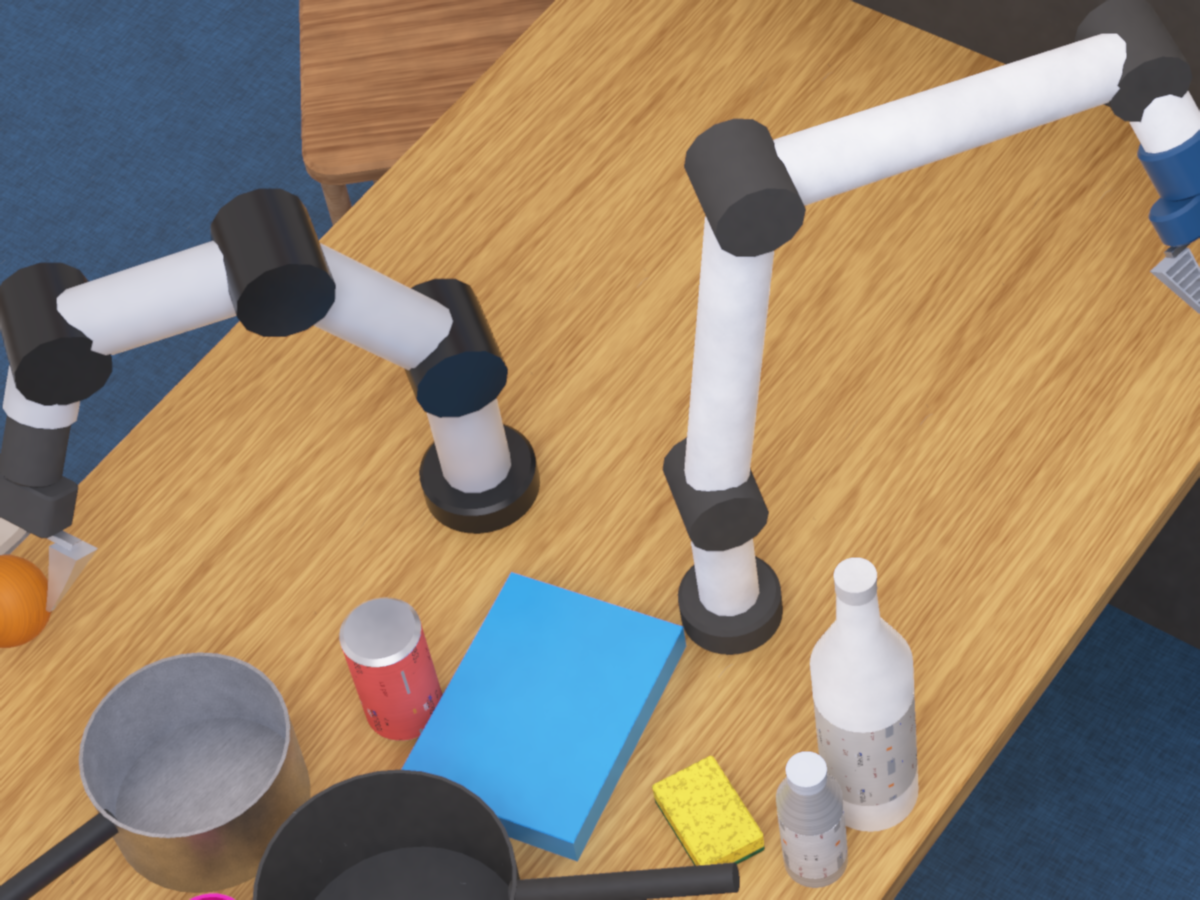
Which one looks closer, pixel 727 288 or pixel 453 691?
pixel 727 288

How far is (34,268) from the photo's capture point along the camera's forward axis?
214.5cm

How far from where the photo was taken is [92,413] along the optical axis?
11.666 feet

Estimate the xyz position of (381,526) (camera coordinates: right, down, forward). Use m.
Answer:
(-0.191, 0.067, 2.357)

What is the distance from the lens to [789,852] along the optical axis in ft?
6.783

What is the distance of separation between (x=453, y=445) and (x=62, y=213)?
1673 millimetres

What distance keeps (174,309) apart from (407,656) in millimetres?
328

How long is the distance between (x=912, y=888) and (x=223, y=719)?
1034 millimetres

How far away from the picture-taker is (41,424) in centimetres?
215.6

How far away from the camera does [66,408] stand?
7.087 ft

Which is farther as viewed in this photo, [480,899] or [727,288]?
[480,899]

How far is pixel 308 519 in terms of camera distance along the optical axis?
93.34 inches

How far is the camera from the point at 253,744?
2.230 metres

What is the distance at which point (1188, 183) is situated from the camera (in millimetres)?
2063

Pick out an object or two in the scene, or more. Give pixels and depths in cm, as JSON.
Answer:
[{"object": "can", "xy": [391, 667], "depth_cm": 213.0}, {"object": "pot", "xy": [183, 776], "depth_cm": 221.9}]

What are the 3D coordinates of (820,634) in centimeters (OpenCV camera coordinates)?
(18.3, 15.3, 223.7)

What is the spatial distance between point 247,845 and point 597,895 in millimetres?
312

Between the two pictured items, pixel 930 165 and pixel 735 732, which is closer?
pixel 735 732
